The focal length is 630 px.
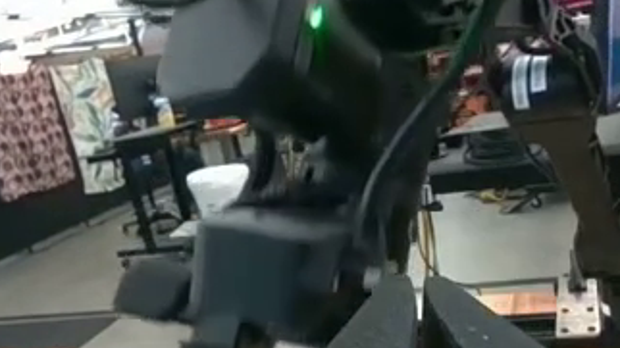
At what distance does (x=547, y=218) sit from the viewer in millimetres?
3816

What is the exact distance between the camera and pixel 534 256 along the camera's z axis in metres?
3.291

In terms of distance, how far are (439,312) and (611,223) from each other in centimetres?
60.6

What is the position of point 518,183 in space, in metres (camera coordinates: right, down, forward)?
(0.393, 0.018, 1.144)

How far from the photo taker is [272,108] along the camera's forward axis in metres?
0.223

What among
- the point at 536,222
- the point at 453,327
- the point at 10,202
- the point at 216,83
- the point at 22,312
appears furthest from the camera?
the point at 10,202

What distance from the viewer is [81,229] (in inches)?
241.43

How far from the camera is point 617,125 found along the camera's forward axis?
1185 millimetres

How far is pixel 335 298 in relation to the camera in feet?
0.673

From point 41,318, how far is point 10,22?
2861 mm

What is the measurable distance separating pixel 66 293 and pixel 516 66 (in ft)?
14.519

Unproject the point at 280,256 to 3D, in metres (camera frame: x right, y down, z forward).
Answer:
(-0.009, 0.027, 0.206)

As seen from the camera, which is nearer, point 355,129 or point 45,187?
point 355,129

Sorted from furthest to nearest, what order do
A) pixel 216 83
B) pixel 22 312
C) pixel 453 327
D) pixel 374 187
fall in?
pixel 22 312 → pixel 374 187 → pixel 216 83 → pixel 453 327

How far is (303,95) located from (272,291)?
7.0cm

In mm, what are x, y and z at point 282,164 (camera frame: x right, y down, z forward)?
(-11, -4, 260)

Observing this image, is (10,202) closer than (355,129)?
No

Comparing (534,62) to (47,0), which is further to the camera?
(47,0)

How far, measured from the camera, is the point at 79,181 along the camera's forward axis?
6072 mm

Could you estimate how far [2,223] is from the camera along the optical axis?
5472 mm

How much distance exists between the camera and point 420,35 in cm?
27.5

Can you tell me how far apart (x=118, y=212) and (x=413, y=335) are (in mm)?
6646

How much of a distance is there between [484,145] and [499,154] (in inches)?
1.95
